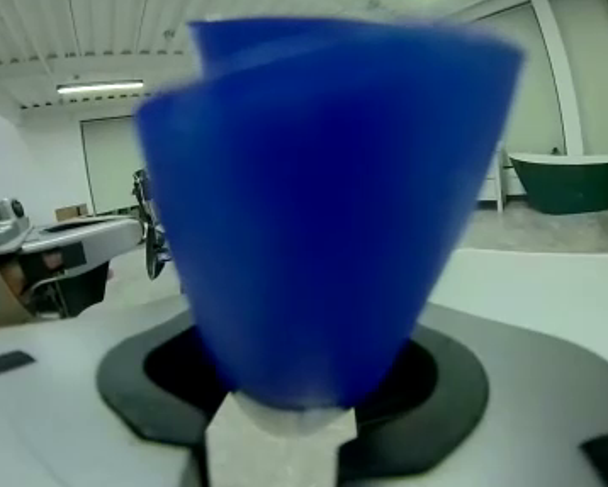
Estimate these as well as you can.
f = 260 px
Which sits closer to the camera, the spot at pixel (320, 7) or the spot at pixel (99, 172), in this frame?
The spot at pixel (320, 7)

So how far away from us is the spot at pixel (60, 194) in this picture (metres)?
3.69 m

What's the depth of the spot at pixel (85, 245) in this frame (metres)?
0.17 m

